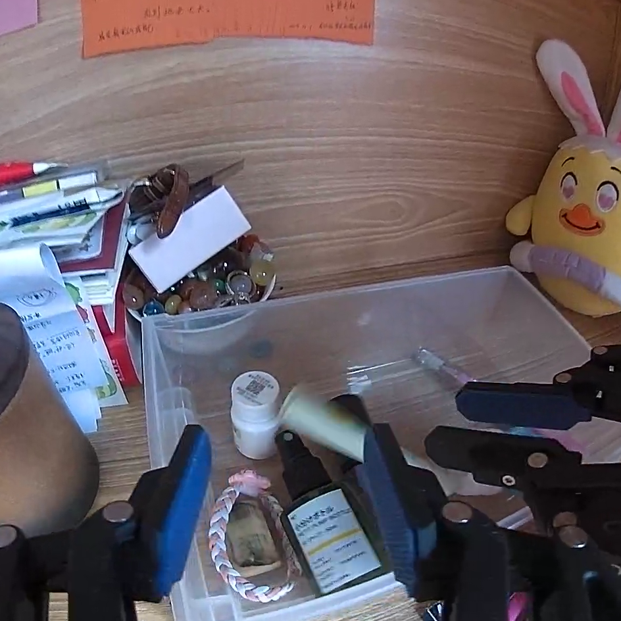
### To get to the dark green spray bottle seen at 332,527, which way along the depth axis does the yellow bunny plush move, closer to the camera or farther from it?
Closer

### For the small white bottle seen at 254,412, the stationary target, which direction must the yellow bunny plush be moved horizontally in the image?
Left

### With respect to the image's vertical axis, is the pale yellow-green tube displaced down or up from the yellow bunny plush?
Down

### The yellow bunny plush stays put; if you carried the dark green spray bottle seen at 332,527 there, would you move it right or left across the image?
Right

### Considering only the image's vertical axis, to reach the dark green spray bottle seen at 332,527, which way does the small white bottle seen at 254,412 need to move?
Down

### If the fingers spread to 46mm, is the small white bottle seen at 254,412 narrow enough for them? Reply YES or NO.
YES

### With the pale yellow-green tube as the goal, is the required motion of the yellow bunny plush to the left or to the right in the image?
Left

